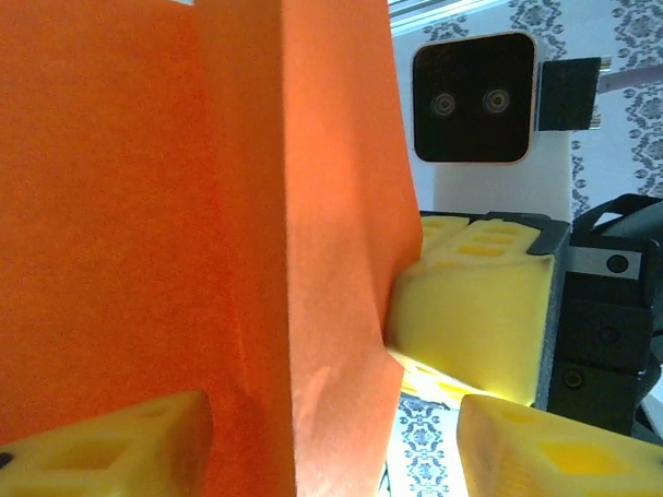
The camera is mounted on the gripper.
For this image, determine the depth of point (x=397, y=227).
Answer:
8.7 centimeters.
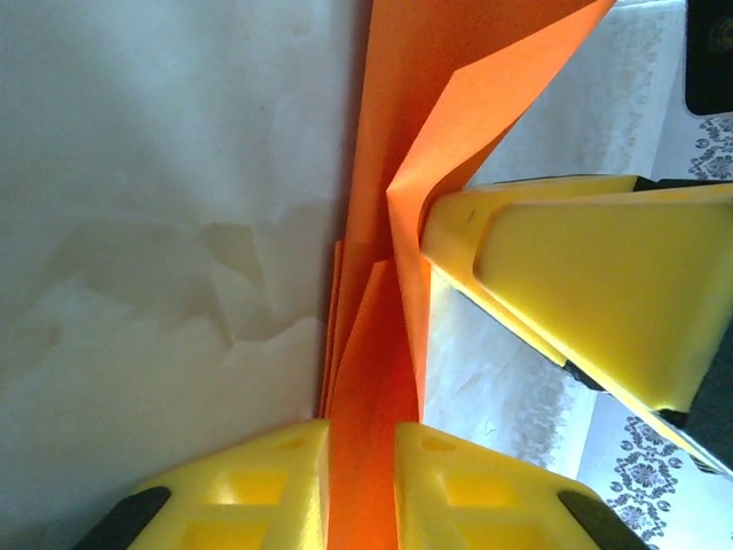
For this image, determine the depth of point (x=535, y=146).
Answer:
18.2 centimeters.
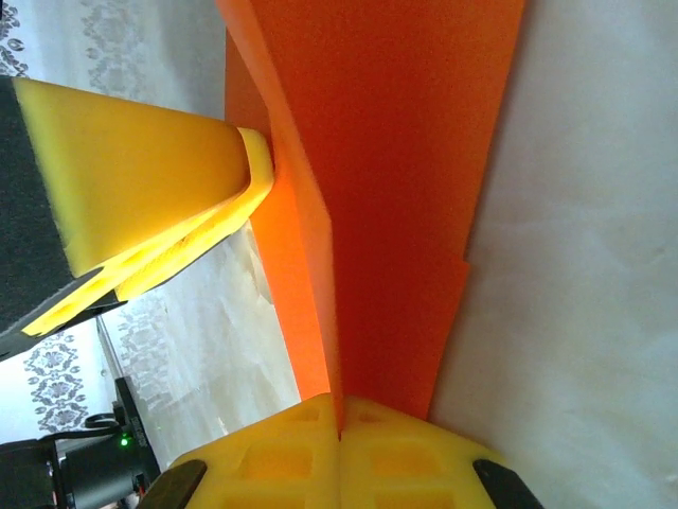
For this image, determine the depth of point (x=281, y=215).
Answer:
10.7 centimeters.
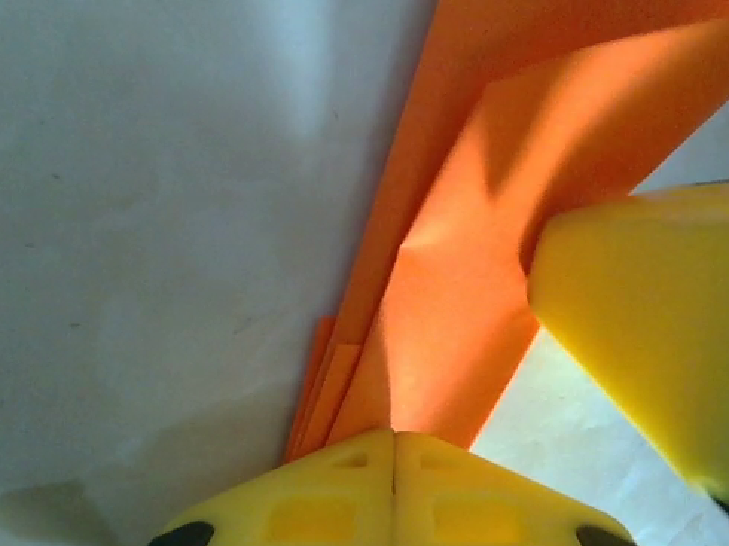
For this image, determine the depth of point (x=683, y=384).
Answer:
6.8 centimeters.
